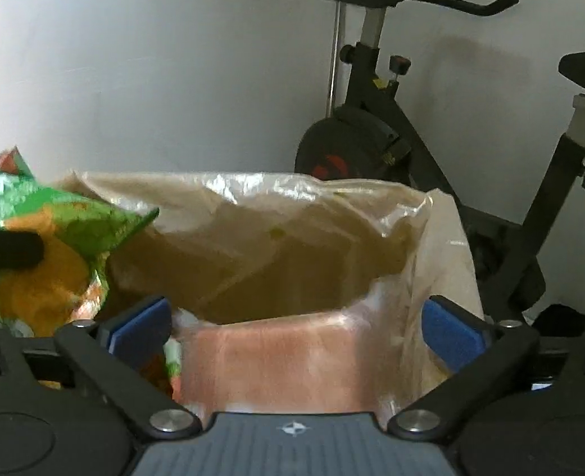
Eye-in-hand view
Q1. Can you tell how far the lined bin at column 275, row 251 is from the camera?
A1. approximately 27.4 cm

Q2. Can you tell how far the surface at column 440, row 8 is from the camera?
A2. approximately 103.4 cm

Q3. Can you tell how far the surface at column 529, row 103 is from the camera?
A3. approximately 92.5 cm

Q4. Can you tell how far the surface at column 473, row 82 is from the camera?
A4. approximately 104.9 cm

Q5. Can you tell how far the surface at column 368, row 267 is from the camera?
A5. approximately 26.4 cm

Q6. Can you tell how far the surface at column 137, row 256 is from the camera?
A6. approximately 28.9 cm

